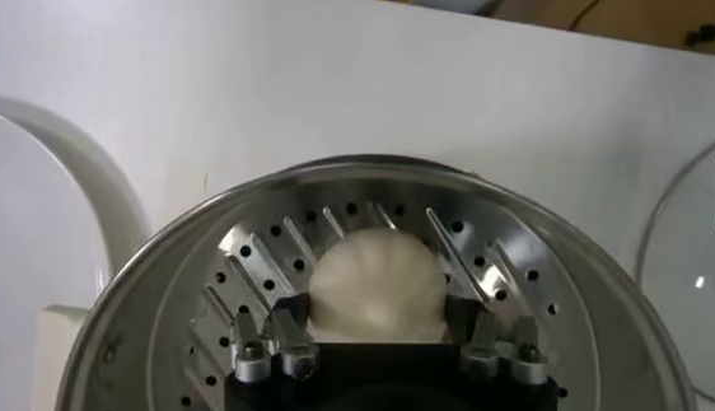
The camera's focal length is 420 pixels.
camera to the spot at pixel (592,256) longer than camera to the spot at pixel (215,379)? Reply YES or NO.
NO
How far away does the spot at pixel (594,294) sit from the point where this was shot?
23.6 cm
Tell me the distance from the viewpoint to the spot at pixel (293,155).
38.8 cm
